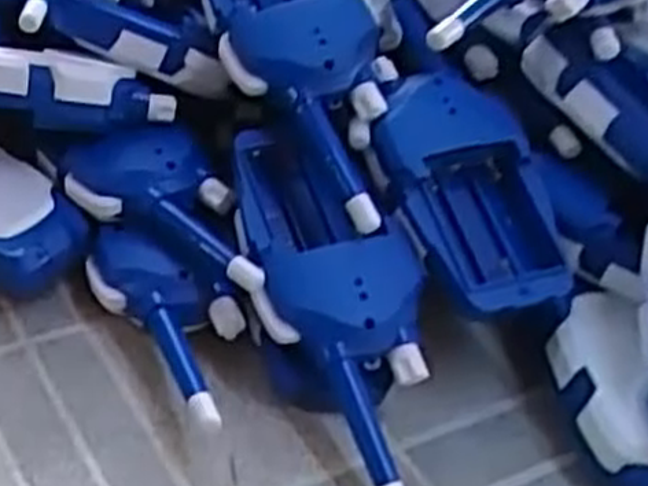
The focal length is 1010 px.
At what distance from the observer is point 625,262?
428mm

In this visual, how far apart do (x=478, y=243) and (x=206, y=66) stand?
5.55 inches

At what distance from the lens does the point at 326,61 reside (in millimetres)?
410

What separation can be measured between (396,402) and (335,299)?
6.3 cm

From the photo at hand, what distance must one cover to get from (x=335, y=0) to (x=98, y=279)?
0.152 m

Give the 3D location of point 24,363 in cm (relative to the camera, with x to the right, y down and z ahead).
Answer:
(-12.5, 5.1, 41.0)

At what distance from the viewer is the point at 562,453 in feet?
1.414

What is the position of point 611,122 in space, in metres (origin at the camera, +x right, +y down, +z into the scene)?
(0.111, -0.049, 0.431)

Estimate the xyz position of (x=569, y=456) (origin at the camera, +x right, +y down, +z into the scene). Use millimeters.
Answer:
(91, 82, 429)

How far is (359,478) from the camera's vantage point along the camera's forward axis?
40.6 cm

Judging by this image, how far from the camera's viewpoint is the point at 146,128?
16.97 inches

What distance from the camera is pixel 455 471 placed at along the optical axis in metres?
0.418

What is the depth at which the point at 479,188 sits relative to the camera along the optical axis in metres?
0.443

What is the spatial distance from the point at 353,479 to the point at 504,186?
13.4 cm

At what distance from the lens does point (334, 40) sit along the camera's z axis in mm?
412

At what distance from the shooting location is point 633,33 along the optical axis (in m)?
0.491

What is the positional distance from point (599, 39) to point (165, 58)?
0.172m
